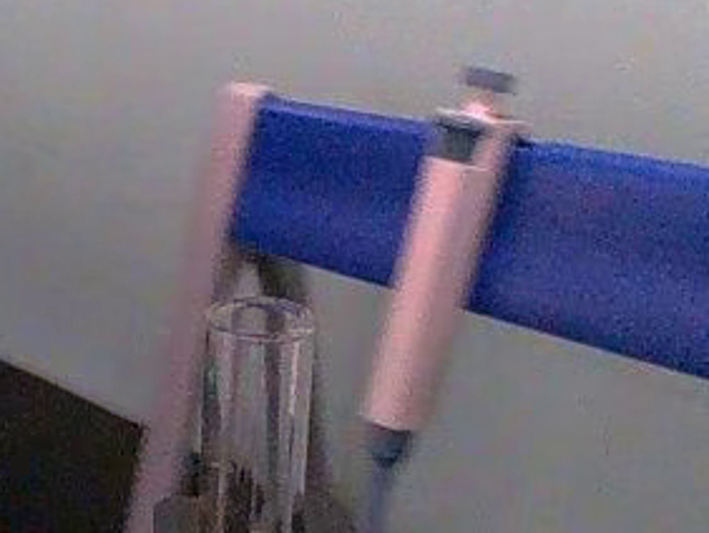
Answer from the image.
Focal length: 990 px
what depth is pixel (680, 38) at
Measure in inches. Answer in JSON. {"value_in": 18}
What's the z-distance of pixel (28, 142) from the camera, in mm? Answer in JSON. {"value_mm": 718}
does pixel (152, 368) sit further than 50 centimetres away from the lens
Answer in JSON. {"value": true}
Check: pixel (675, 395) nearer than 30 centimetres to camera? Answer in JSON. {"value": false}
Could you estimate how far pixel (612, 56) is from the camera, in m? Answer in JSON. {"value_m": 0.47}
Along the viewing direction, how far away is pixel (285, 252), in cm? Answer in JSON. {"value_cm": 44}
